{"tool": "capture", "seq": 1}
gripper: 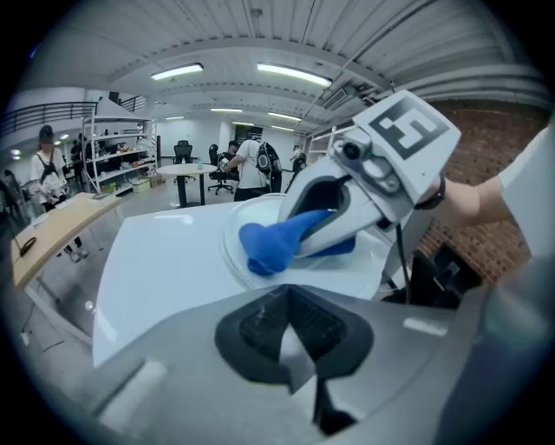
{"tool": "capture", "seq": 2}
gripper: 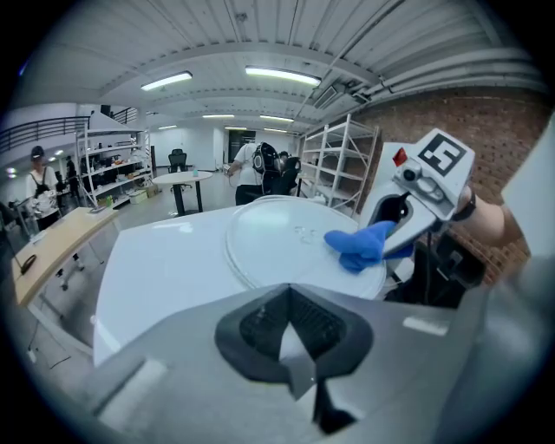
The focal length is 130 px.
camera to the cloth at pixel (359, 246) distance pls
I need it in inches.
5 in.
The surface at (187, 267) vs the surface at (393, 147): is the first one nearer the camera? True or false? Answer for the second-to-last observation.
False.
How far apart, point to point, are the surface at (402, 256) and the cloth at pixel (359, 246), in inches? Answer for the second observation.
3 in.
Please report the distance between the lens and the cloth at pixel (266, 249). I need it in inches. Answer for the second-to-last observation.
4 in.
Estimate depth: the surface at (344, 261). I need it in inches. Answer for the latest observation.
6 in.
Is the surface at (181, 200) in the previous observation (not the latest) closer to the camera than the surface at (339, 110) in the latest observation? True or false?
True.
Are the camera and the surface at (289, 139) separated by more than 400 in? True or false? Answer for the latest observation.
False.
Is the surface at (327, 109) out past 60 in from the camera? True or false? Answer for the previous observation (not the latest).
True.
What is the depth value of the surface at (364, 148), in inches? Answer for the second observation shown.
80 in.
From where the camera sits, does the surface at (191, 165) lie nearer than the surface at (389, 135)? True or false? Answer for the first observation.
False.
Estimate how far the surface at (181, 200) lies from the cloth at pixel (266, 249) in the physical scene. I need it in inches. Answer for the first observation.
93 in.
